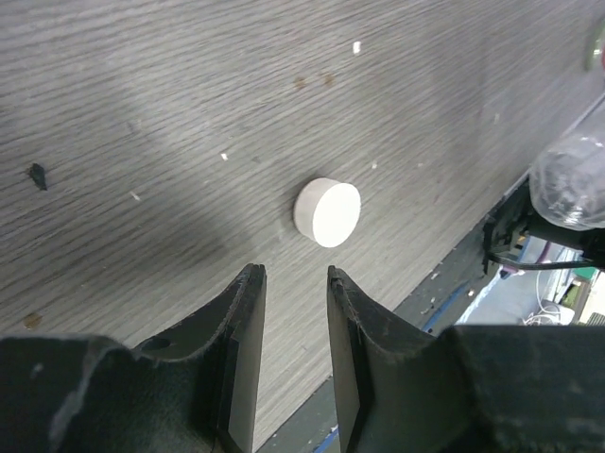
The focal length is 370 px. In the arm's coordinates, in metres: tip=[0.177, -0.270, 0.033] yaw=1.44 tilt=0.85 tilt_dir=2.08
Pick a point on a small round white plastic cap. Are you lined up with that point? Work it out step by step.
Small round white plastic cap: pixel (328, 203)
Where the gripper would land, going straight down: (259, 253)
Offset right in the picture ≈ 0.027 m
Offset up in the picture ≈ 0.022 m
Picture right, in the arm's axes = (cos(yaw), sin(yaw)) = (cos(1.44), sin(1.44)) = (0.130, 0.991)
Picture up, in the arm's axes = (-sin(yaw), cos(yaw)) = (-0.991, 0.130)
Move = offset right × picture right + offset up × picture up = 0.027 × (0.130, 0.991) + 0.022 × (-0.991, 0.130) = (-0.018, 0.030) m
Goal = tip + move = (0.177, -0.270) + (-0.018, 0.030) = (0.159, -0.240) m
Distance to move = √((-0.018)² + 0.030²) = 0.035 m
Lined up (within 0.02 m)? 0.035 ≥ 0.02, so no
